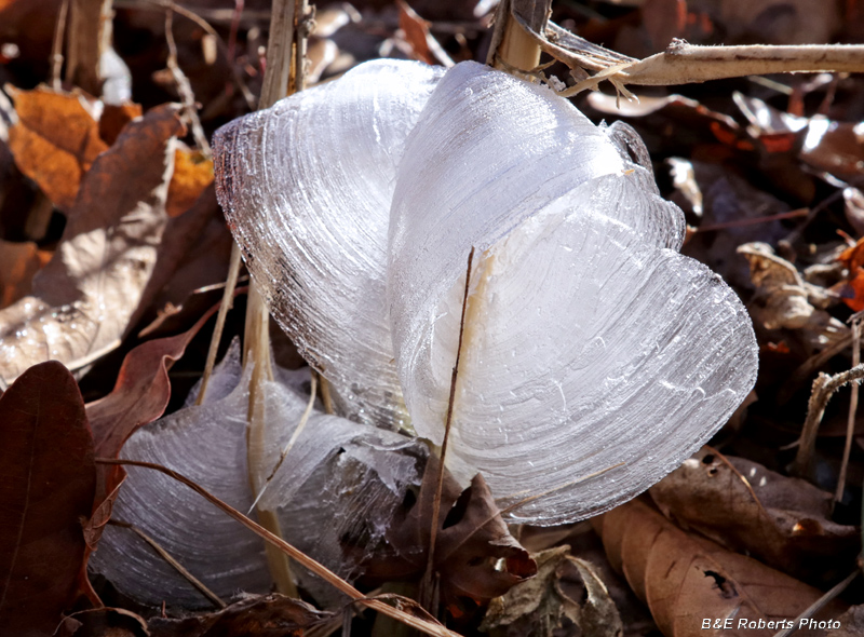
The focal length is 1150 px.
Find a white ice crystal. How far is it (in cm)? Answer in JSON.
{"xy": [535, 295], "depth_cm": 19.0}
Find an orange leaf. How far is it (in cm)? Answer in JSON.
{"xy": [54, 141], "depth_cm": 28.6}
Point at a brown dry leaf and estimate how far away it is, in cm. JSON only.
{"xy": [757, 512], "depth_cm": 21.7}
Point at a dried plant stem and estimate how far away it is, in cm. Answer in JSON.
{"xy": [440, 477], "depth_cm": 19.3}
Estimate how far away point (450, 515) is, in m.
0.201
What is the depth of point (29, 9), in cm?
34.3
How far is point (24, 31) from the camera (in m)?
0.346
